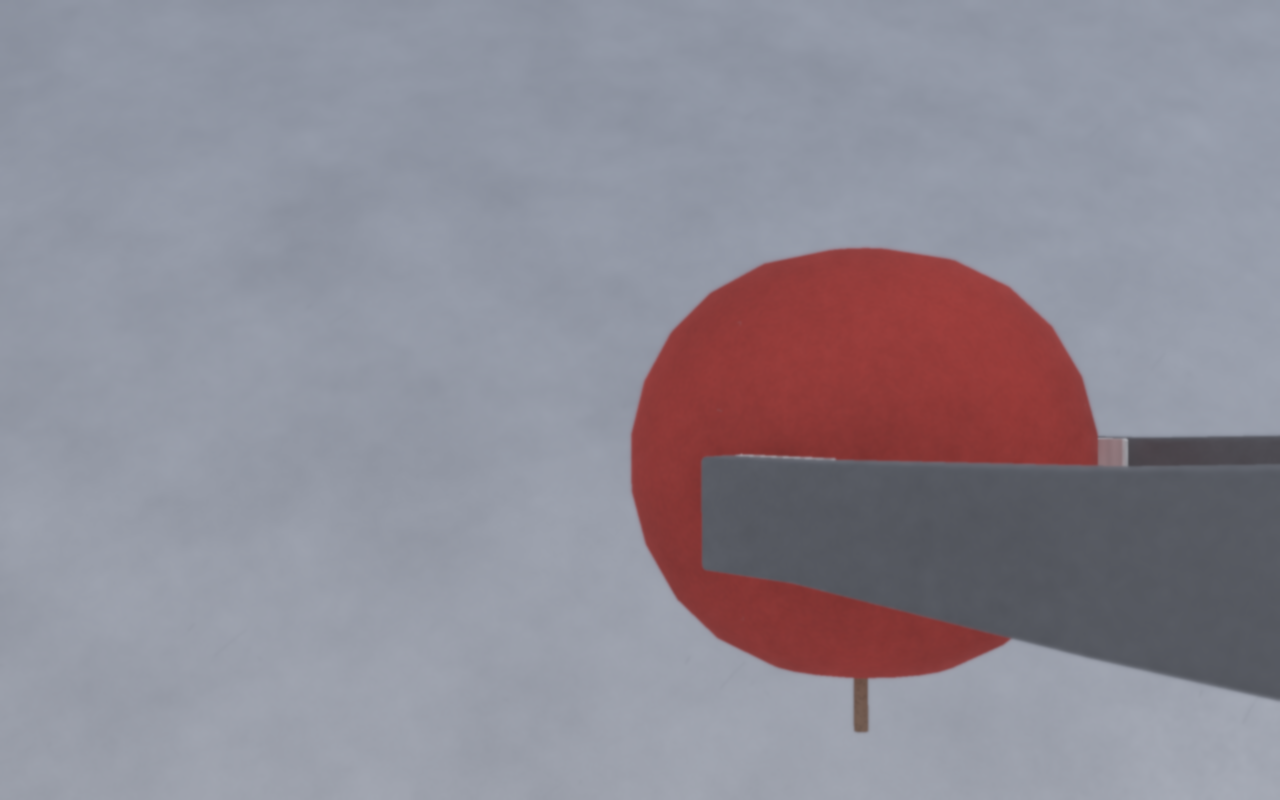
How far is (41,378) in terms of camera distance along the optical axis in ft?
2.07

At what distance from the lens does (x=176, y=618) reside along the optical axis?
21.26 inches

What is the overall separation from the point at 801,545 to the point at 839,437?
0.97 inches

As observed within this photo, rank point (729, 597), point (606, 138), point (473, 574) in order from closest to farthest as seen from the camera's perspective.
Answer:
point (729, 597) < point (473, 574) < point (606, 138)

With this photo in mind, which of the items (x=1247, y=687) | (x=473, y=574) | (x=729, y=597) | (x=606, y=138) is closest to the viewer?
(x=1247, y=687)

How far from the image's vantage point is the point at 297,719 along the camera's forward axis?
0.51 meters

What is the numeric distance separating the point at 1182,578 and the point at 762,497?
0.07 metres

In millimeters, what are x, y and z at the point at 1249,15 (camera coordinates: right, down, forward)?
(358, -226, 865)

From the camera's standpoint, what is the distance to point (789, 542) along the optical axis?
7.81 inches

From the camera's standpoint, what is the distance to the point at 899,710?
0.51m

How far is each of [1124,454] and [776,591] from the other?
0.251 feet

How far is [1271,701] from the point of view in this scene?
1.700 feet

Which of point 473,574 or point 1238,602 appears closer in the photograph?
point 1238,602

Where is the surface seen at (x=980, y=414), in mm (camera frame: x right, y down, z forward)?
(50, 2, 217)

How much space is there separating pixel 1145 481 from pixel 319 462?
48.7 cm

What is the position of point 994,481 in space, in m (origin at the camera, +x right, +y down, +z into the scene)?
(0.039, 0.009, 0.163)

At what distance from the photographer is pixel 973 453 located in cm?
21.5

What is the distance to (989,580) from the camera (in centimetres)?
16.4

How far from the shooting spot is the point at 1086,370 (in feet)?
2.10

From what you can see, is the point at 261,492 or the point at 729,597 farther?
the point at 261,492

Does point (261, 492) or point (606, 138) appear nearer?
point (261, 492)
